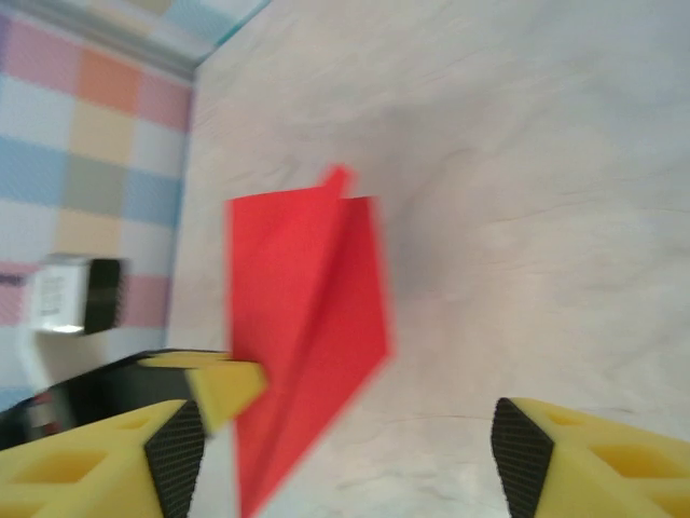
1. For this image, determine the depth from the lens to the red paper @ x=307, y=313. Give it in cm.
Looks like 23.2 centimeters.
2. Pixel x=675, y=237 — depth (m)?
About 0.201 meters.
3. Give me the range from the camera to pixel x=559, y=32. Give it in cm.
About 25.6 centimeters from the camera.
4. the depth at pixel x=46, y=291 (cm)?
Pixel x=46, y=291 sits about 21.8 centimeters away.
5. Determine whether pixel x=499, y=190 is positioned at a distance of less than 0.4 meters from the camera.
Yes.
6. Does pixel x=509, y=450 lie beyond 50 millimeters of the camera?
Yes.
